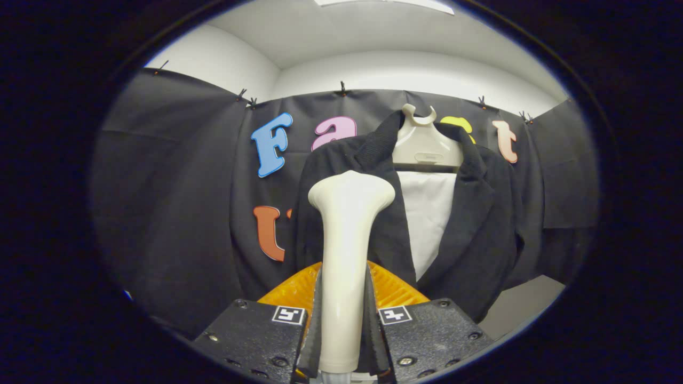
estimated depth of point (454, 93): 67.7 centimeters
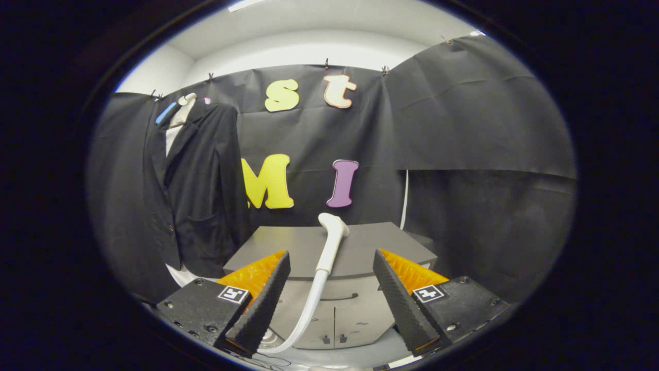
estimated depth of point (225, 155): 37.4 centimeters
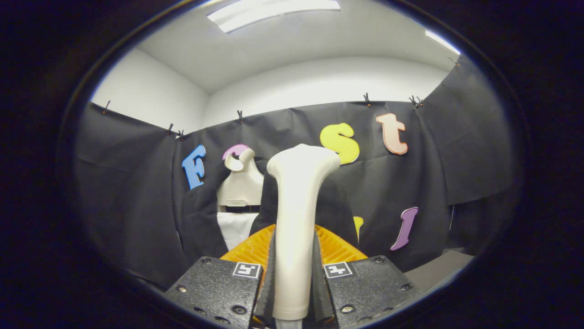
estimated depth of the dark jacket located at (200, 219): 24.4 centimeters
